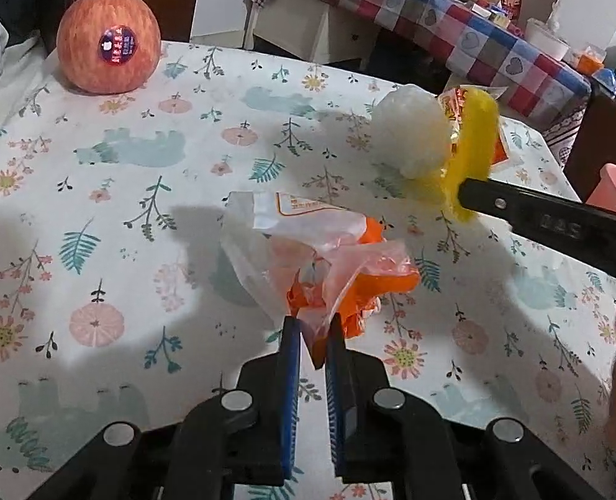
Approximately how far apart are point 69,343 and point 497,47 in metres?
1.185

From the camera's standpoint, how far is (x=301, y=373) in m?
0.149

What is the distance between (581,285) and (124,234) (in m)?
0.312

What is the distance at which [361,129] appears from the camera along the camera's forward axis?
0.288 meters

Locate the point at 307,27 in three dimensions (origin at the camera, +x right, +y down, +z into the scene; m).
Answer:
(-0.006, -0.857, 1.301)

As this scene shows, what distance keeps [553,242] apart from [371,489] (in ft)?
0.394

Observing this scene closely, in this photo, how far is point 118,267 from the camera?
15.6 cm

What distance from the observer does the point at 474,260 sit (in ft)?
0.742

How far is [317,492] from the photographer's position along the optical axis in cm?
11.7

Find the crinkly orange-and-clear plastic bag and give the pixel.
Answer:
[323,267]

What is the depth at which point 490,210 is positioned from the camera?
19.9 cm

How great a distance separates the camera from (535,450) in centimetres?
5.6

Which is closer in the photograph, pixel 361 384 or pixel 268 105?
pixel 361 384

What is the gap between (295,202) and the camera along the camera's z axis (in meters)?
0.145

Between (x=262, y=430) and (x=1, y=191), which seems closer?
(x=262, y=430)

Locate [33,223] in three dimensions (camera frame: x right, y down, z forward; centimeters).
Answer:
(-13.5, -1.1, 15.3)

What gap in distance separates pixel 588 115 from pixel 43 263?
3.819ft

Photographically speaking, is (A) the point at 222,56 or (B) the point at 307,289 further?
(A) the point at 222,56
